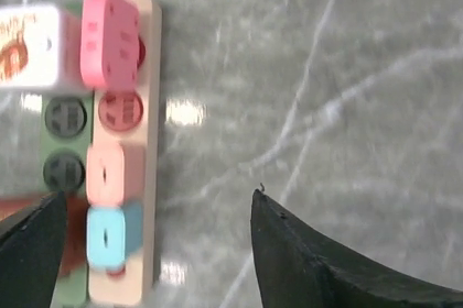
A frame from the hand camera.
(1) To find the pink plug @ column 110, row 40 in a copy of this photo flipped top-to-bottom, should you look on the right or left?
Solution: left
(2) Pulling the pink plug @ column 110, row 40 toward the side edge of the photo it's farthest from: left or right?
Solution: right
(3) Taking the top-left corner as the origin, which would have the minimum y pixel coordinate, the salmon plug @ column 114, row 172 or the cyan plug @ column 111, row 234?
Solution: the salmon plug
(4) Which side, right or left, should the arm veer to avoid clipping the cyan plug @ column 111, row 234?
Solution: right
